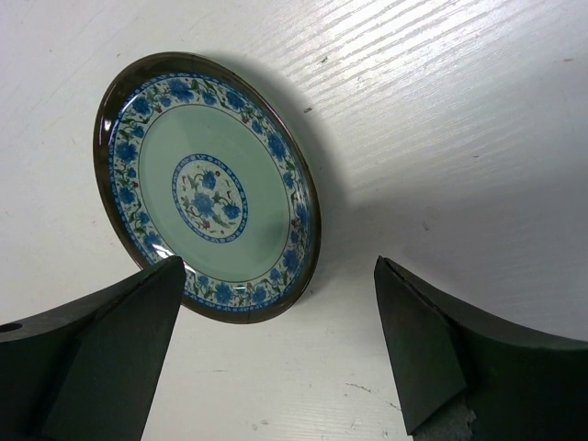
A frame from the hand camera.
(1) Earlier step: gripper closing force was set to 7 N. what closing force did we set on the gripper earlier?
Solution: It was set to 7 N.
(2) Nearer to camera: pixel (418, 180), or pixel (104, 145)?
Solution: Pixel (418, 180)
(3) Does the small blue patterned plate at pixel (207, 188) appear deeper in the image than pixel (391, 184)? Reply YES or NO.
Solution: YES
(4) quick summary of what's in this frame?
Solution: An empty decorated plate with a dark rim sits on a pale surface, with two black gripper fingers reaching in from the bottom.
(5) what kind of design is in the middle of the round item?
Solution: It has a round medallion of blue flowers with a patterned blue border.
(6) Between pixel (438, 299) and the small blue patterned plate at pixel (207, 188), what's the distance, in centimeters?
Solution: 14.3 cm
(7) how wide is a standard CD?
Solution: A standard CD is 12 cm across.
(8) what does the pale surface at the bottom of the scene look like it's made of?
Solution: It looks like wood or a wood-effect board with a whitish finish.
